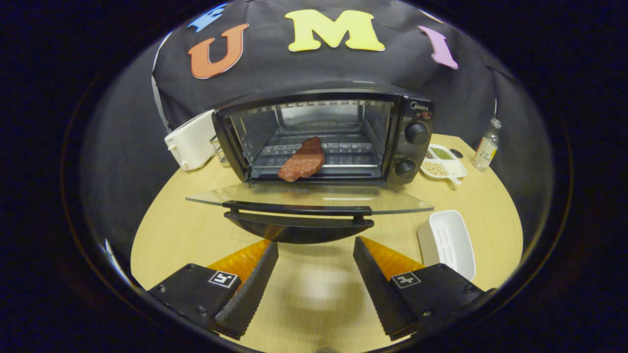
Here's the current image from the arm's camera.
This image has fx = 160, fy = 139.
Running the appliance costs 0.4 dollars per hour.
Pick the nearer of the spot at (189,144) and the black toaster oven at (414,142). Answer in a sentence.
Answer:
The black toaster oven is closer.
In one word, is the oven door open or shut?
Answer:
Open
Is the surface at (359,100) at a shallower depth than the surface at (272,189)?
Answer:
yes
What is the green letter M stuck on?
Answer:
The M is yellow, on black fabric
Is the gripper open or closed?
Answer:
It's open
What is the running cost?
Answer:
0.4 dollars per hour
